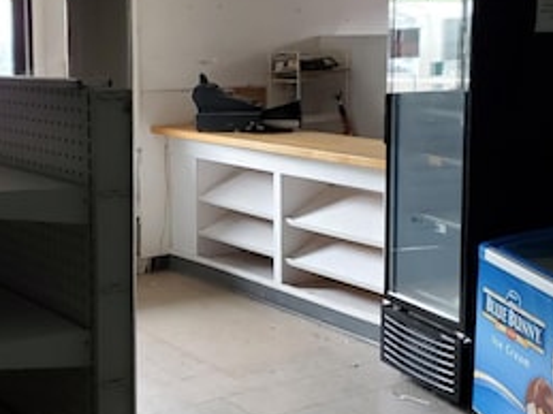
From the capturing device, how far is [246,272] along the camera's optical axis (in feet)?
19.7

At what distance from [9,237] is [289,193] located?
138 inches

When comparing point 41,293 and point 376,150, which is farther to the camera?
point 376,150

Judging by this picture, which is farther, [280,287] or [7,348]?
[280,287]

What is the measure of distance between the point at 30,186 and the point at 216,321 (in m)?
3.72

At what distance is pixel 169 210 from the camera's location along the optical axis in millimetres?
6493

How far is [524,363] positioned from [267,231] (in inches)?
104

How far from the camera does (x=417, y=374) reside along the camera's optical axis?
4454 mm

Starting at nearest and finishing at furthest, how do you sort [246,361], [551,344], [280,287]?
[551,344]
[246,361]
[280,287]

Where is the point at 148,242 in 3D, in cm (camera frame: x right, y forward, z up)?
(-80, 645, -22)

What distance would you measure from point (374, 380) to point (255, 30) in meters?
2.95

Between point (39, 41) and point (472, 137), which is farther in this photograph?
point (39, 41)

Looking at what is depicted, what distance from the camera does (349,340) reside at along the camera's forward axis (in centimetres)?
515

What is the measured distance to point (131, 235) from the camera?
1842mm

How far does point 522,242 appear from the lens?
3.81 meters

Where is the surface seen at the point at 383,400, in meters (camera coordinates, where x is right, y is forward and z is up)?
(0.43, 4.34, -0.79)

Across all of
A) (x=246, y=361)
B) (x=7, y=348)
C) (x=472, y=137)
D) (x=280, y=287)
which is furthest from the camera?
(x=280, y=287)

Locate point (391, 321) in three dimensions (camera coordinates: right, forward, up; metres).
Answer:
(0.49, 4.60, -0.50)

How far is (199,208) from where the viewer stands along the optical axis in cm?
634

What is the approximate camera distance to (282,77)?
6707 mm

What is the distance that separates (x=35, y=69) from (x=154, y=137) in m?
0.93

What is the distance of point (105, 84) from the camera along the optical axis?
1821mm

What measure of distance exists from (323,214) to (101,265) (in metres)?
3.69
